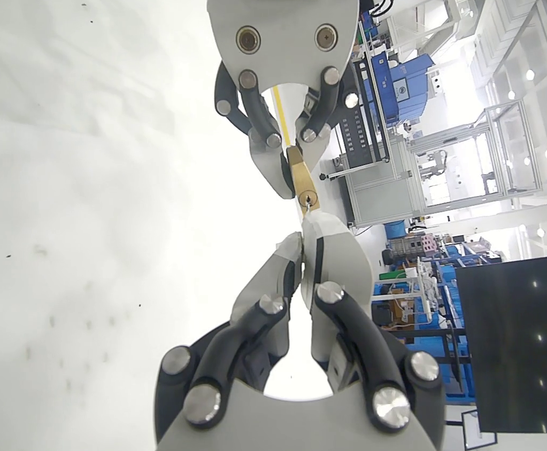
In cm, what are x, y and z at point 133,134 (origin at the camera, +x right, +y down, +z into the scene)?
(-13.9, -9.1, 25.7)

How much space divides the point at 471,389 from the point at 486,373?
23.59 inches

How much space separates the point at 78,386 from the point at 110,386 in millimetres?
23

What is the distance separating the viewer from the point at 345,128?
2.60 m

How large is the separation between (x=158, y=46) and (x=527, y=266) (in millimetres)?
2307

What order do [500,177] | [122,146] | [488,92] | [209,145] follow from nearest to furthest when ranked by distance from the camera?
[122,146] < [209,145] < [500,177] < [488,92]

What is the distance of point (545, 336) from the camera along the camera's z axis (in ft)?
4.99

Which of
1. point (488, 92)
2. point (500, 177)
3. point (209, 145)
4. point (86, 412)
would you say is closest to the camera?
point (86, 412)

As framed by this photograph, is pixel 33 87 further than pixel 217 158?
No

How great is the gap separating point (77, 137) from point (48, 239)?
89 millimetres

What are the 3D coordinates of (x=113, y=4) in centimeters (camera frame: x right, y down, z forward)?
(-17.0, -23.5, 25.9)

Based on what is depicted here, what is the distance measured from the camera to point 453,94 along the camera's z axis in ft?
18.62

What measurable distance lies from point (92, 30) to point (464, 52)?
26.356ft

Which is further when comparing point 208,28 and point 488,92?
point 488,92

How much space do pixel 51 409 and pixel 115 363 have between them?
0.158ft

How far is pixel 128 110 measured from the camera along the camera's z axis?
0.839ft

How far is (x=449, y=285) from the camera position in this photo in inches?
138.54

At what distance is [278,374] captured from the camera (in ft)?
1.21

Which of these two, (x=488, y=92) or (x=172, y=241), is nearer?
(x=172, y=241)

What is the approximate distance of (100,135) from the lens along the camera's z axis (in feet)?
0.75

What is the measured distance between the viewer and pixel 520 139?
2.53m

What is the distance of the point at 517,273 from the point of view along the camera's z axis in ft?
5.21

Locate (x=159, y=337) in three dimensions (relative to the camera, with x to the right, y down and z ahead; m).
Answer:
(-0.105, 0.104, 0.233)
